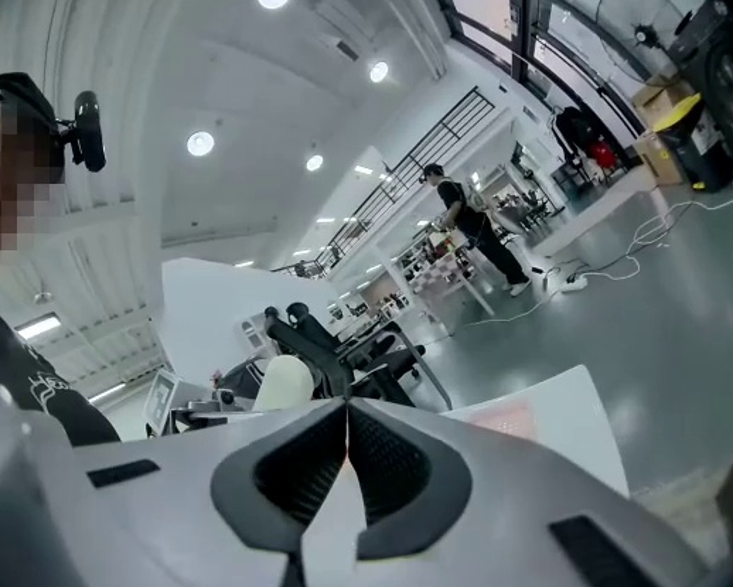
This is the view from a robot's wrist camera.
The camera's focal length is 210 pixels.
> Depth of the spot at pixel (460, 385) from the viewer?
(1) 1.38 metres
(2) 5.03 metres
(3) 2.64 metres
1
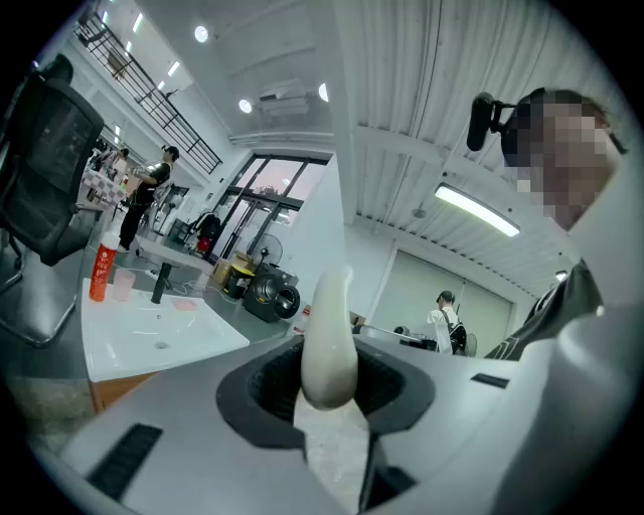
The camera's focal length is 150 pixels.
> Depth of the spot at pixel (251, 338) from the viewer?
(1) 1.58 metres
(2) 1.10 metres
1
